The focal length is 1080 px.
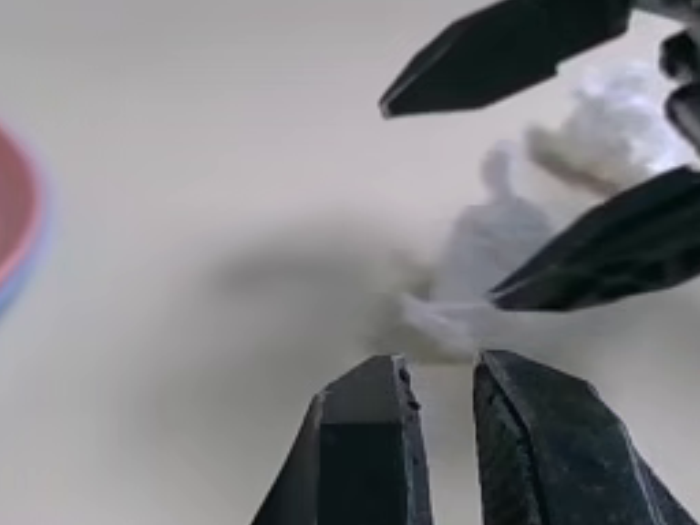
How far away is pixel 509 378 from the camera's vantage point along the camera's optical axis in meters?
0.09

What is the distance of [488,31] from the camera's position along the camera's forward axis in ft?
0.96

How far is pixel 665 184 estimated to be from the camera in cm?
25.2

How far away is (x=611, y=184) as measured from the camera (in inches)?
16.50

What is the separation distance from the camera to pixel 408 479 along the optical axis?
7.3 cm

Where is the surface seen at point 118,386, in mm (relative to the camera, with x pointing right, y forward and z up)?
(-58, 273, -32)

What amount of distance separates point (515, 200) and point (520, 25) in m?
0.09

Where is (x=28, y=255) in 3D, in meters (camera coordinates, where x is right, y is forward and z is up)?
(-0.082, 0.278, 0.002)

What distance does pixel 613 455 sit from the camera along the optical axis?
7.5 centimetres

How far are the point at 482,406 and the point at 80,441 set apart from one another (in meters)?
0.18

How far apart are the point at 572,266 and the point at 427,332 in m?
0.07

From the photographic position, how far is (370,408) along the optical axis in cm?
8.2

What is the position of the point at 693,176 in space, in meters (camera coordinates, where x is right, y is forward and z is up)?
(0.080, 0.252, 0.020)

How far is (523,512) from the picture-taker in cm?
7.2

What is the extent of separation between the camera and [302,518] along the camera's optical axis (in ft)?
0.23
